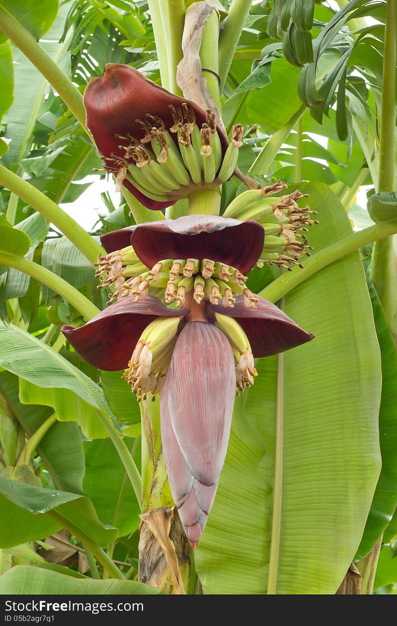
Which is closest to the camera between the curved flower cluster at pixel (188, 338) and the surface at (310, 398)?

curved flower cluster at pixel (188, 338)

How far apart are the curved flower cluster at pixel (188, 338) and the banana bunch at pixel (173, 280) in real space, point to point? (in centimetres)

7

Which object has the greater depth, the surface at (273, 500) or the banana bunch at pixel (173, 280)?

surface at (273, 500)

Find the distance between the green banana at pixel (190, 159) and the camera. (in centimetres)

100

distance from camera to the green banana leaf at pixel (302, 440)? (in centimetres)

139

